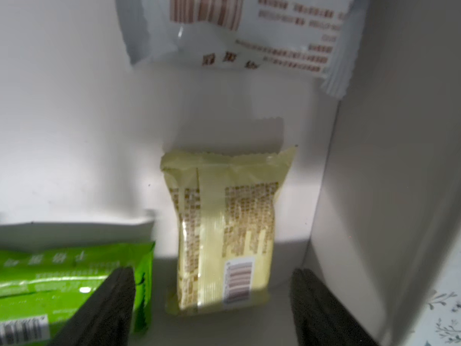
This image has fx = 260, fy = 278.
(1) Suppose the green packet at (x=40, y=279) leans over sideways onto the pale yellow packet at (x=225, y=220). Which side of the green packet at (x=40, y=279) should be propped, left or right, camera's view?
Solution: right
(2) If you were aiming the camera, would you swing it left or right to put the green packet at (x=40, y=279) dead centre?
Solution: left
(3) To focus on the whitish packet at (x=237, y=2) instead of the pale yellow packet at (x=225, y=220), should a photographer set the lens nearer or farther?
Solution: nearer
